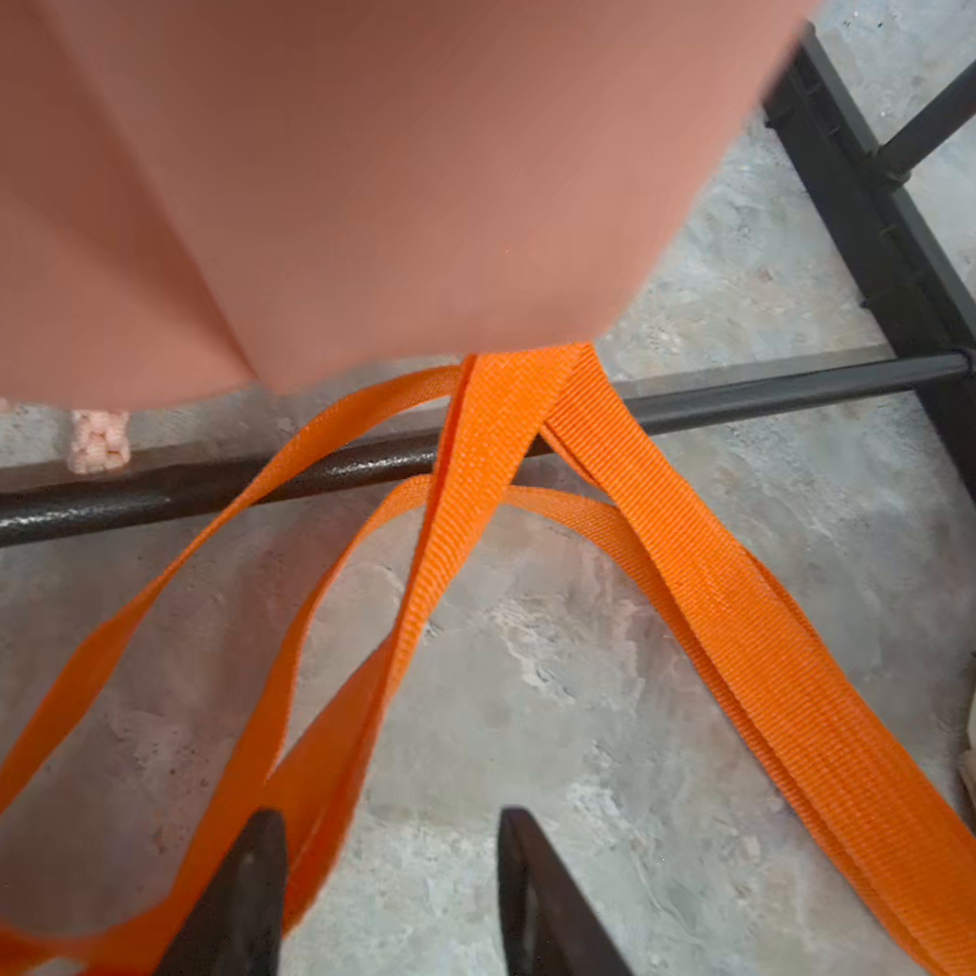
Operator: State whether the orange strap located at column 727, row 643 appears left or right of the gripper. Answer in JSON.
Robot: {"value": "right"}
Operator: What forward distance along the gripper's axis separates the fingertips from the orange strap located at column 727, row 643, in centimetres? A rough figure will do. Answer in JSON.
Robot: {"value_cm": 8}
